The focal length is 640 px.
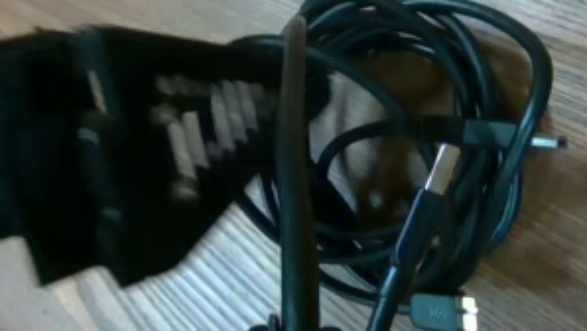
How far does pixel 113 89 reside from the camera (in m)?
0.16

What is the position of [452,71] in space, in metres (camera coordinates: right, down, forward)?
(0.059, -0.035, 0.236)

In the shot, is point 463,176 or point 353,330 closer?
point 463,176

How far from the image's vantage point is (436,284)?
0.23 m

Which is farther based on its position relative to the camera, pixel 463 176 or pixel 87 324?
pixel 87 324

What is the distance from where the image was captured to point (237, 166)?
186 millimetres

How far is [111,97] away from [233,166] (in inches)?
1.68

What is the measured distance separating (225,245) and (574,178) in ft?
0.60

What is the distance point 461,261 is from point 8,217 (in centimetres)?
15.0

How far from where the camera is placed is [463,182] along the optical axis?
22.4 cm

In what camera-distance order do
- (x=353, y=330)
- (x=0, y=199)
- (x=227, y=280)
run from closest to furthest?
(x=0, y=199) → (x=353, y=330) → (x=227, y=280)

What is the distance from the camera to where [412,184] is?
0.27 metres

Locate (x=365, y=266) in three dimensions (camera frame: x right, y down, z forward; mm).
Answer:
(30, 41, 266)

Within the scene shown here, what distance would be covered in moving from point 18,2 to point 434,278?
409mm

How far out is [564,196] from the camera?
0.23 meters

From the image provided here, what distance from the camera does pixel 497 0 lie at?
249 millimetres

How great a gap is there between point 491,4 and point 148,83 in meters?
0.15

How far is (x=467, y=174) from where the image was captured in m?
0.22

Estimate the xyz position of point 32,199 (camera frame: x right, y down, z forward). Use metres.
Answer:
(-0.067, 0.009, 0.164)

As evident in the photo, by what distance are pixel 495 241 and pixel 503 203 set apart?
0.02 metres

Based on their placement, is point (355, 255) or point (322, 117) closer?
point (355, 255)

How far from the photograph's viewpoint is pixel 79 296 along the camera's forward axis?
43.5 centimetres

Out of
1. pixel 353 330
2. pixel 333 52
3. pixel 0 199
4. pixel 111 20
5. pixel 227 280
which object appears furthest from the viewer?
pixel 111 20
